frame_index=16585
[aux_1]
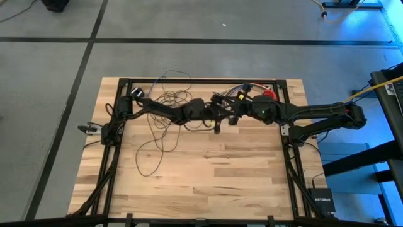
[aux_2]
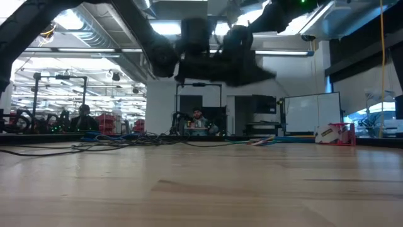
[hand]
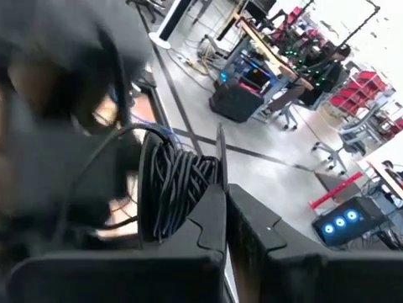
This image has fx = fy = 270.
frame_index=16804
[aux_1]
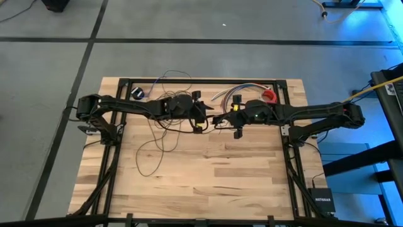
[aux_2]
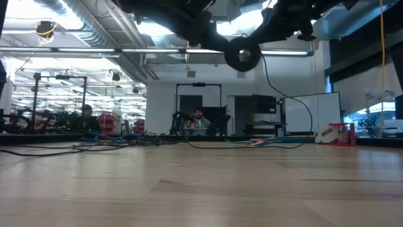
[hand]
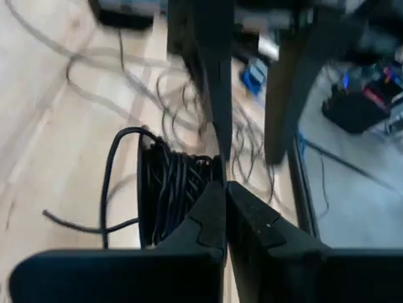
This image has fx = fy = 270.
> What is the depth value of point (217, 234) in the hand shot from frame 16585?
0.06 metres
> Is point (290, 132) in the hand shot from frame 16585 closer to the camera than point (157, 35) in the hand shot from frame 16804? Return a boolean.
False
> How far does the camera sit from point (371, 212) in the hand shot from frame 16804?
2.20 metres
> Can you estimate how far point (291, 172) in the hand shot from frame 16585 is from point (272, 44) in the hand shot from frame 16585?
1.59 metres
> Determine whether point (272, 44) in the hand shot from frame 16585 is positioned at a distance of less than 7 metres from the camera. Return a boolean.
True
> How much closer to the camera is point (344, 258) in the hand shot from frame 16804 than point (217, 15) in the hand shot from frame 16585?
4.28 metres
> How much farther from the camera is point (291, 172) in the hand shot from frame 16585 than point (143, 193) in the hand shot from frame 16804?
2.96 metres
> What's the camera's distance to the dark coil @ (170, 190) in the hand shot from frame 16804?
0.12 metres
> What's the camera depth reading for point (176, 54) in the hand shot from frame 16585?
3.28 metres
